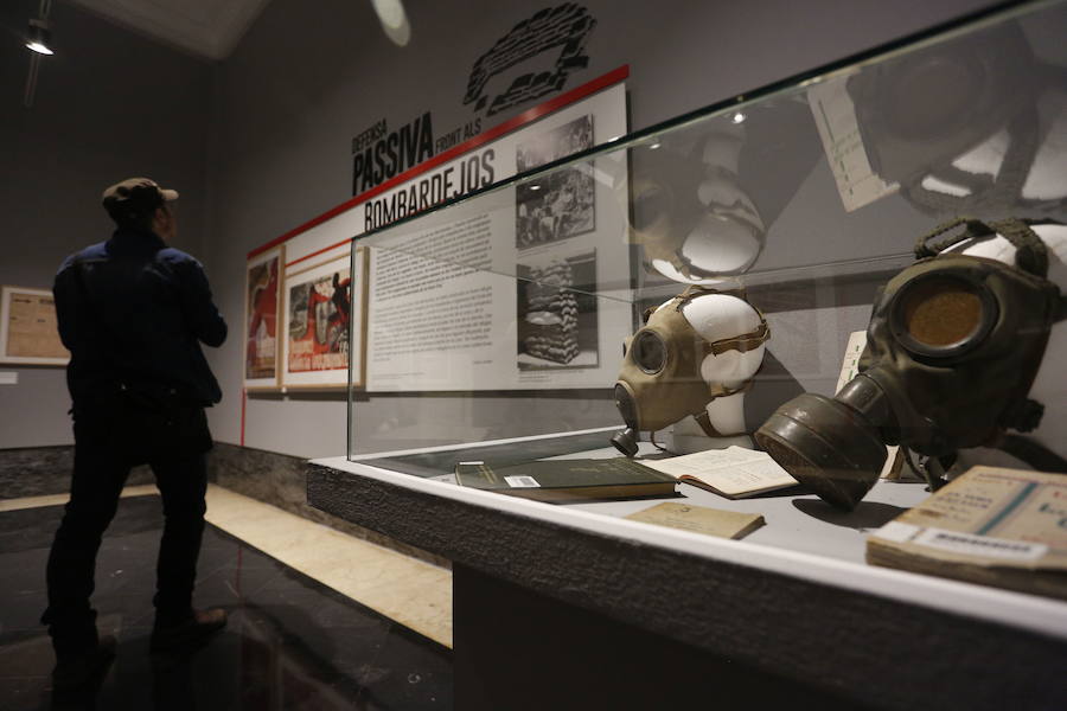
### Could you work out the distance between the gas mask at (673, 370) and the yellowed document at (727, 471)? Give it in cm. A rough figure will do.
Around 17 centimetres.

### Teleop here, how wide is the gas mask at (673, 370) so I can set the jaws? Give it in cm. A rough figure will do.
I'd put it at 20 centimetres.

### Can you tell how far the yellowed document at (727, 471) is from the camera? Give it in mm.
850 millimetres from the camera.

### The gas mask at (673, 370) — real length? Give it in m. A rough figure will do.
0.30 metres or so.

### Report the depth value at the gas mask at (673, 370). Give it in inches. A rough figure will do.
Roughly 36 inches.

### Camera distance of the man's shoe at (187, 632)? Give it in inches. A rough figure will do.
Close to 64 inches.

